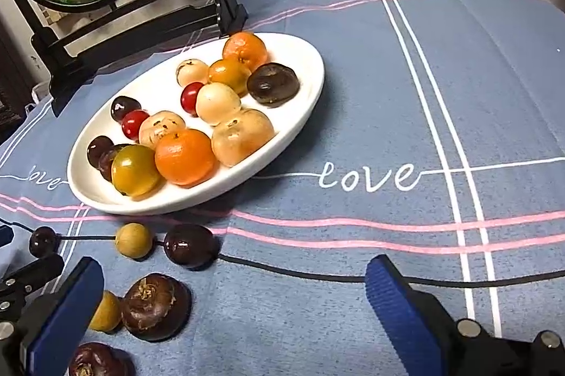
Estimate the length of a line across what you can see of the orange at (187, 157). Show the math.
Real size ~ 4.3 cm
Edge pixels: (156, 167), (211, 150)
Apparent size = sqrt((211 - 156)**2 + (167 - 150)**2) = 58 px
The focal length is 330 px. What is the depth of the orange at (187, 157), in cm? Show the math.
Distance from the camera = focal length * real size / apparent size = 330 * 4.3 / 58 = 24.5 cm
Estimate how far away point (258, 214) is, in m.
0.214
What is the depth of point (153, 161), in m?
0.248
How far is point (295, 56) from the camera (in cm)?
30.4
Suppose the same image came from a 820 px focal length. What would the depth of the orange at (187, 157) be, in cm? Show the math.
Distance from the camera = focal length * real size / apparent size = 820 * 4.3 / 58 = 60.8 cm
